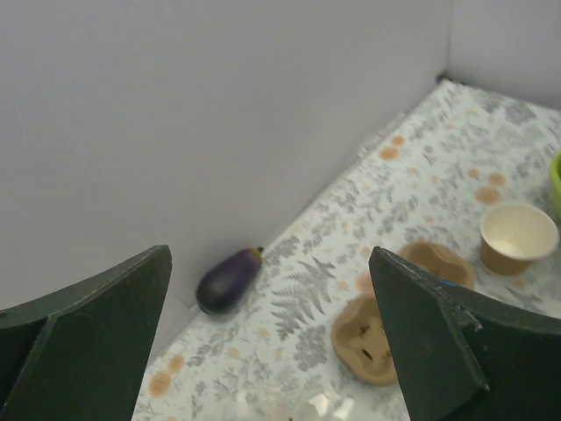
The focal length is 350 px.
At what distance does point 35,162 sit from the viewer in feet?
1.16

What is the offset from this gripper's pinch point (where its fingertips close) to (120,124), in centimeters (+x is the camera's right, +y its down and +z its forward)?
(-17.3, -12.0, 24.1)

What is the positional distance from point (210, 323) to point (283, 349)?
5.69 inches

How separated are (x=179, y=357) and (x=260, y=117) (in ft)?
1.39

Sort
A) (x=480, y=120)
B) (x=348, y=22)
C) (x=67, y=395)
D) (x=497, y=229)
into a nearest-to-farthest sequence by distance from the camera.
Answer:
(x=67, y=395) → (x=497, y=229) → (x=348, y=22) → (x=480, y=120)

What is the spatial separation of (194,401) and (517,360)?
0.58m

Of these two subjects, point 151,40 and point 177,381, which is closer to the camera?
point 151,40

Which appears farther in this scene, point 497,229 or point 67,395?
point 497,229

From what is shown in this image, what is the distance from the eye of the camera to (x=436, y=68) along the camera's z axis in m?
0.79

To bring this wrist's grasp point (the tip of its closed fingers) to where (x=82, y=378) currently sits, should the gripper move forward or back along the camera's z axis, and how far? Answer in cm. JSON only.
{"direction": "back", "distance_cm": 6.6}

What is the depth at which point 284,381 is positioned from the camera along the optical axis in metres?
0.52

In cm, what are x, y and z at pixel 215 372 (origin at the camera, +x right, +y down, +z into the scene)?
(-9.5, 25.8, 55.8)

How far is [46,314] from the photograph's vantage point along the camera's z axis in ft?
0.24

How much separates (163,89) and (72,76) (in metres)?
0.10

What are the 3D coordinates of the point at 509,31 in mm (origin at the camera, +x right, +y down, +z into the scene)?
(460, -355, 662)

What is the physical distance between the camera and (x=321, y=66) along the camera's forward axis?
1.810ft

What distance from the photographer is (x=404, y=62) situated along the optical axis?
0.70 metres

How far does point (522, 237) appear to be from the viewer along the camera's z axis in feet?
1.61

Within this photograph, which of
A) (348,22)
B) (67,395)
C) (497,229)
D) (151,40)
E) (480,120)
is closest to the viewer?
(67,395)

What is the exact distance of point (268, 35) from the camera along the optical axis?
46.1 centimetres

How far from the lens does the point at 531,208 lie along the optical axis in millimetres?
468

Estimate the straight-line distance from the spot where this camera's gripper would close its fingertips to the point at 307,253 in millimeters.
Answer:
494

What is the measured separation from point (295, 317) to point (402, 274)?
48.2cm

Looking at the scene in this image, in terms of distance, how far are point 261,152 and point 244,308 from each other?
0.897 feet

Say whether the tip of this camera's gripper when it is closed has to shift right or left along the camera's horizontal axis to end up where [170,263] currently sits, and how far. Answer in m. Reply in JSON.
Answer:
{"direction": "left", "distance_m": 0.045}

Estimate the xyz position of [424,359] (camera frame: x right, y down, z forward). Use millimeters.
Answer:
(44, 42, 98)

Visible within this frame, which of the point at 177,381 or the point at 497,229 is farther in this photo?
the point at 177,381
